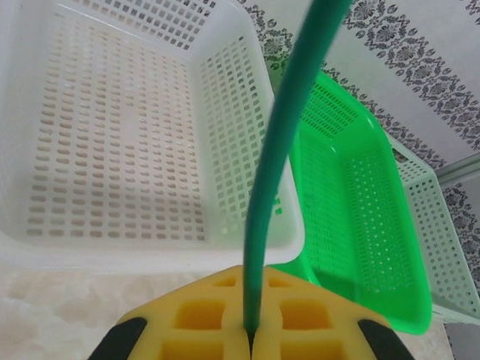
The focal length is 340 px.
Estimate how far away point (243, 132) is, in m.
0.397
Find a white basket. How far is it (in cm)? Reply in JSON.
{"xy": [456, 302], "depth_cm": 63.3}
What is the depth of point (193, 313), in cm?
7.2
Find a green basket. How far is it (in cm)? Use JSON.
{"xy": [360, 253], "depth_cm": 53.7}
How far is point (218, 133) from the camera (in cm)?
42.0
